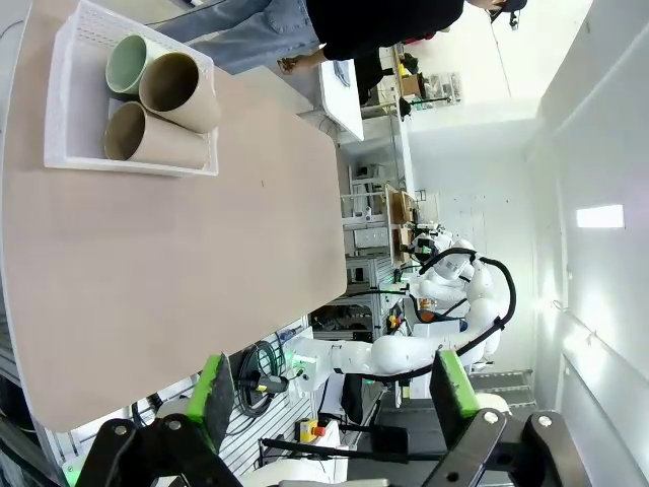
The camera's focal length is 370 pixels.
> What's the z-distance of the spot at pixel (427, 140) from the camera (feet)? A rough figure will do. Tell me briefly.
Maybe 16 ft.
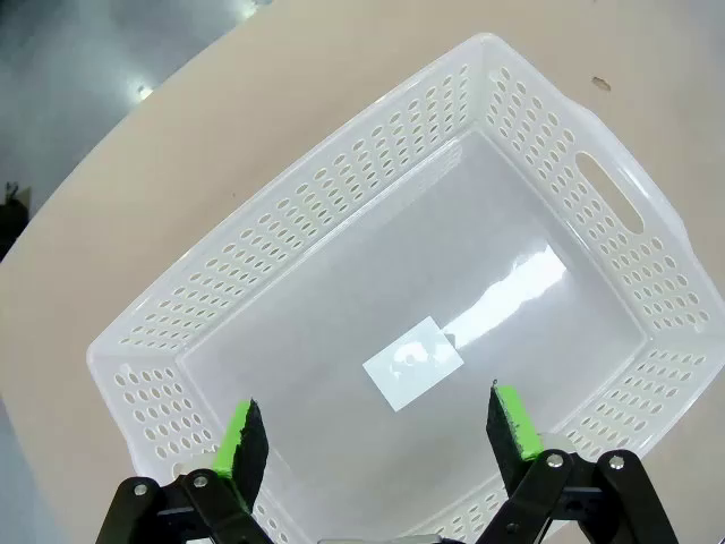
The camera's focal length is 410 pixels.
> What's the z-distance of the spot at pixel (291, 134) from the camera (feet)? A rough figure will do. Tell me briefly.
Maybe 1 ft.
